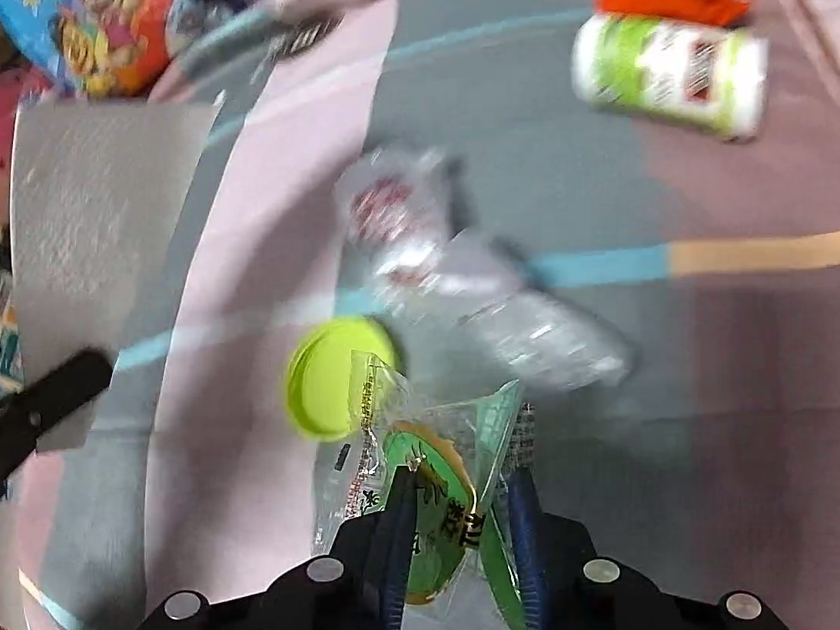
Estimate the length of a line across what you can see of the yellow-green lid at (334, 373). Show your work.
Real span ≈ 6.1 cm
Endpoints: (298, 428), (371, 320)
Apparent span = √((371 − 298)² + (428 − 320)²) = 130 px
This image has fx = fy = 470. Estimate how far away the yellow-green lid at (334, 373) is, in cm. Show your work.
Depth = focal length × real span / apparent span = 470 × 6.1 / 130 = 22.1 cm
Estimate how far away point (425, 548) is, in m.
0.118
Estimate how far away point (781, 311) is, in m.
0.158
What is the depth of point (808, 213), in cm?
16.4
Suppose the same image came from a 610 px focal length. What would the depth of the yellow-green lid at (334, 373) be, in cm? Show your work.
Depth = focal length × real span / apparent span = 610 × 6.1 / 130 = 28.6 cm
